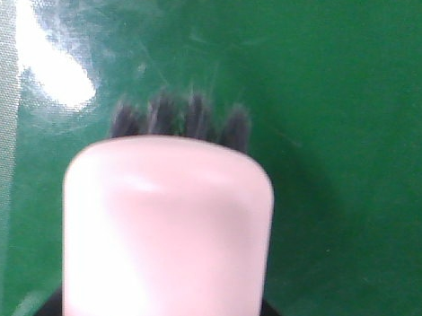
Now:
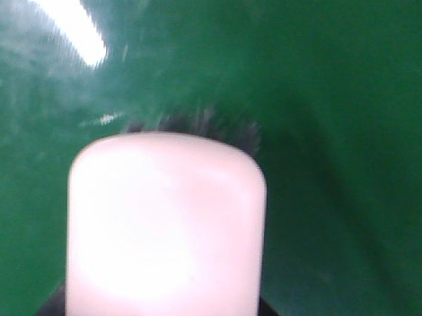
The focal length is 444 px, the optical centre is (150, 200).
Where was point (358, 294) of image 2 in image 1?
[322, 163]
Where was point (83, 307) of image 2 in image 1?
moved
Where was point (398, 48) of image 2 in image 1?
out of view
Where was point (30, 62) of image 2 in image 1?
out of view
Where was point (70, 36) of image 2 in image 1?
out of view
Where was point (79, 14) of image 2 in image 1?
out of view
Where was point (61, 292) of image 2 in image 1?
on the gripper
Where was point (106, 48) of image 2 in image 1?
out of view
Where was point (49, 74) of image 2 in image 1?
out of view
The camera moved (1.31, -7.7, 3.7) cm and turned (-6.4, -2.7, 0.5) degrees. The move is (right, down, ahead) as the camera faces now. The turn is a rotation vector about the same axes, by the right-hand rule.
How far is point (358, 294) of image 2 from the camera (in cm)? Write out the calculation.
In image 1: (322, 163)
Lens distortion: small
Corrected for the turn = (322, 163) rotated by (6.4, 2.7, -0.5) degrees = (349, 109)
Shift in y = 109 - 294 = -185 px
Pixels from centre = 109 - 200 = -91 px
Depth = (focal length * move down - pixels from centre * move ahead) / shift = (444 * (-7.7) - (-91) * 3.7) / (-185) = (-3418.8 - (-336.7)) / (-185) = -3082.1 / (-185) = 16.7 cm
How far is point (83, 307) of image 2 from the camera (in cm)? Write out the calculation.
In image 1: it moved, so can't triangulate
Depth ~ 9.1 cm
